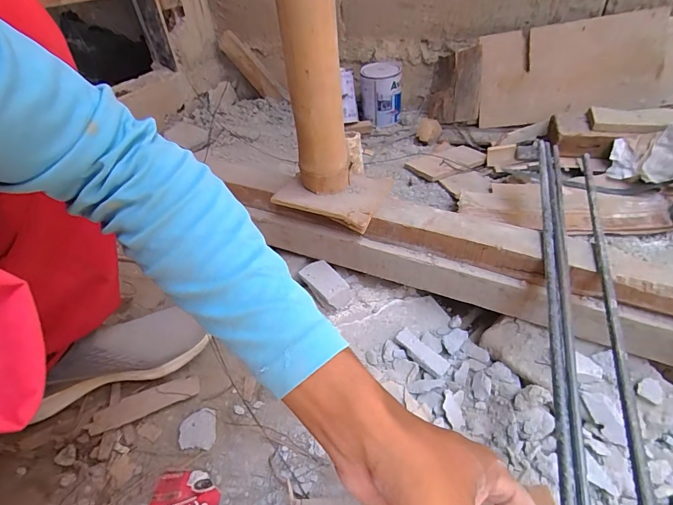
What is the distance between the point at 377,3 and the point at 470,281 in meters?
0.809

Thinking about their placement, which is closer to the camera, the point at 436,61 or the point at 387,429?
the point at 387,429

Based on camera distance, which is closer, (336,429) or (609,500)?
(336,429)

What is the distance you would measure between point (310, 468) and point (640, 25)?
0.974 m

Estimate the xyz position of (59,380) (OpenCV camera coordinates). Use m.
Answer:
(-0.343, 0.159, 0.473)

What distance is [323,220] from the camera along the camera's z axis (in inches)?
22.43

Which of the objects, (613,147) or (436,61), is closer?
(613,147)

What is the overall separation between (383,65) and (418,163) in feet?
1.039

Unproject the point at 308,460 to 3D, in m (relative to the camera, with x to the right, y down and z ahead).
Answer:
(-0.032, 0.239, 0.439)

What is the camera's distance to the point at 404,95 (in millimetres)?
1074

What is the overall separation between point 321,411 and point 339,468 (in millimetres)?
38

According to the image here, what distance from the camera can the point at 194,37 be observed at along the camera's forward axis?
1.107 meters

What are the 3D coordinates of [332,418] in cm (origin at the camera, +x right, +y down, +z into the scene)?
(-0.2, 10.0, 23.1)

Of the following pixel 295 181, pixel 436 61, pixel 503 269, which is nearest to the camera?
pixel 503 269

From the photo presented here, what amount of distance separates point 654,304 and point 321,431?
392 millimetres

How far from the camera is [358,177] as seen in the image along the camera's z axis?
0.602 metres

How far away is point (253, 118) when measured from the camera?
1118 millimetres

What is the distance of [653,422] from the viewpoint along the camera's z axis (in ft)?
1.341

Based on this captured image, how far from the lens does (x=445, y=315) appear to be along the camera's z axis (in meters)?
0.545

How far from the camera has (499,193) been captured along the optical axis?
2.306 feet

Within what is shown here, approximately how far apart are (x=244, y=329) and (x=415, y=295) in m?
0.369

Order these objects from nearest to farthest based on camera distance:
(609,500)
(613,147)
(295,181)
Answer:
(609,500)
(295,181)
(613,147)

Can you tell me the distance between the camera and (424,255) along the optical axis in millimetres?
506
